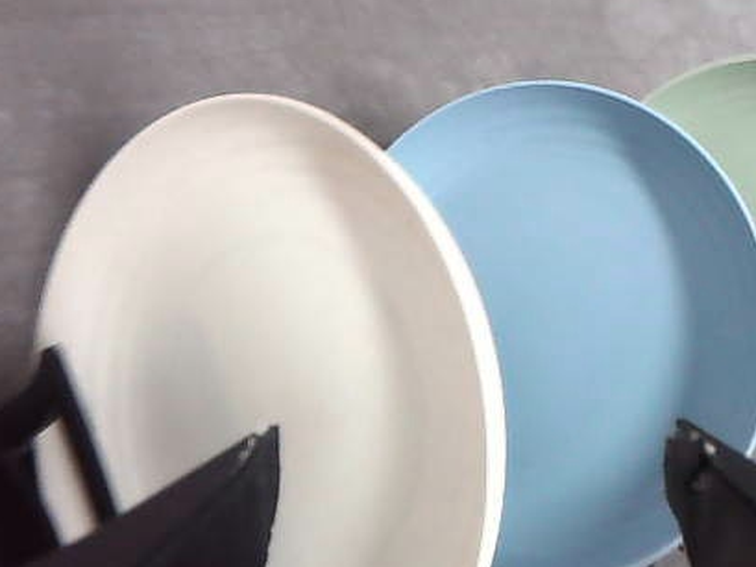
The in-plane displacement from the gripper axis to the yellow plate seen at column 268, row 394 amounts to 2.8in left and 2.6in down.
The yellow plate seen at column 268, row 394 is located 6.8in from the end effector's fingertips.
